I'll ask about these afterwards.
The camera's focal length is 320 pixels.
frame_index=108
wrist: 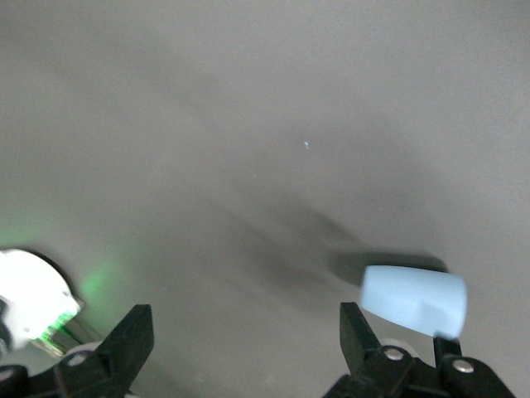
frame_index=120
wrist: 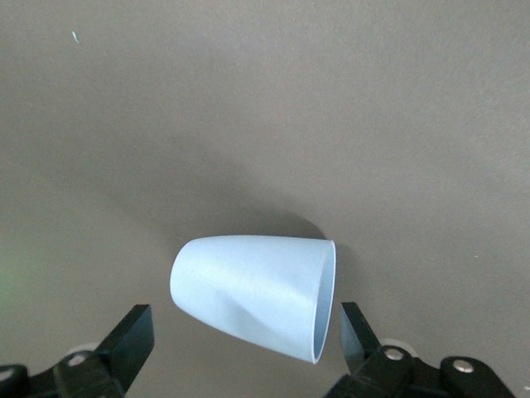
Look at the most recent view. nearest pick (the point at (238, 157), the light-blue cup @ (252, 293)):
the light-blue cup @ (252, 293)
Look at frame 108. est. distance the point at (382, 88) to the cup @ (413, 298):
23.8cm
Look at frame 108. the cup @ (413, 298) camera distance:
37.0cm
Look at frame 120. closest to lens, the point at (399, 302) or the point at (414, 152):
the point at (414, 152)
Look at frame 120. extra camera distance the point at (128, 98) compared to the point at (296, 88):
3.6cm
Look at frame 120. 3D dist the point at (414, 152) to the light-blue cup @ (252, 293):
13.6cm
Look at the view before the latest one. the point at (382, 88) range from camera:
32.8cm
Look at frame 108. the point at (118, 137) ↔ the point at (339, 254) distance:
33.6cm
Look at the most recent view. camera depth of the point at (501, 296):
21.9cm
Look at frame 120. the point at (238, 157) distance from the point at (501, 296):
20.9cm
